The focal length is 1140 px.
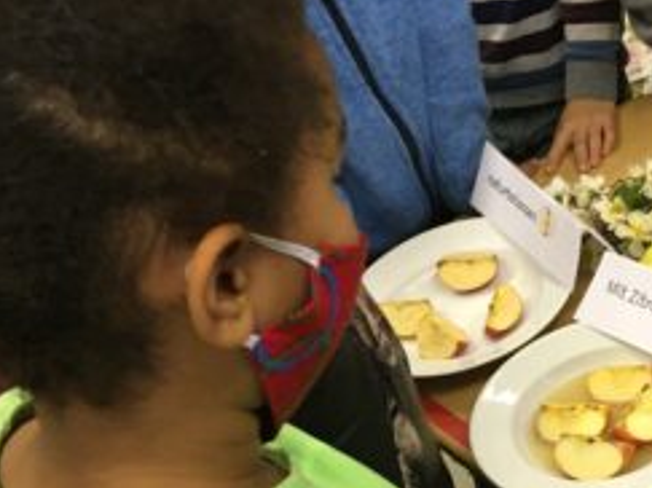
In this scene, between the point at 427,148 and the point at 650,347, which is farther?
the point at 427,148

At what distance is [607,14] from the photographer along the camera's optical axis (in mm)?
1851

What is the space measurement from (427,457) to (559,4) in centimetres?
95

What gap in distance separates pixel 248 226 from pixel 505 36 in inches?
51.2

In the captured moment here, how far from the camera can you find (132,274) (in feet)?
2.19

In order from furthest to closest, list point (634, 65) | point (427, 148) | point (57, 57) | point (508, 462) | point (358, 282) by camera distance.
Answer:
point (634, 65) > point (427, 148) > point (508, 462) > point (358, 282) > point (57, 57)

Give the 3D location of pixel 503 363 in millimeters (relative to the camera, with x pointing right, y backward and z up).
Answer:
(209, -1344, -141)

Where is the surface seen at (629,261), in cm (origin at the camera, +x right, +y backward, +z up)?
(35, -129, -2)

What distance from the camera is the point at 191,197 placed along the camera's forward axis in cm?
67

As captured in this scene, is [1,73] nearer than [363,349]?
Yes

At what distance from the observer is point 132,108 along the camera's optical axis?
0.64 metres

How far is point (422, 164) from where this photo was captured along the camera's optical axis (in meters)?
1.62

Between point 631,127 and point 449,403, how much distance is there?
2.16 ft

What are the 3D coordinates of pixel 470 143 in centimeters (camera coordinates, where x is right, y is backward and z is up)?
(20, -161, 14)

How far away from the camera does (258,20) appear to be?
698 millimetres

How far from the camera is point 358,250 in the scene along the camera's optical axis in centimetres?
81

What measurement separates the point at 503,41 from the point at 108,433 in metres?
1.33

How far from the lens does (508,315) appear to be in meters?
1.38

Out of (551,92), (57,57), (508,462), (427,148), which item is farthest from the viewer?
(551,92)

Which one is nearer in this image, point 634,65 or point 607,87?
point 607,87

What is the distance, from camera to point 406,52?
1.57 m

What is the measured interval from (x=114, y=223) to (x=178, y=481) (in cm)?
19

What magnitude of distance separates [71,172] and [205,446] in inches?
8.7
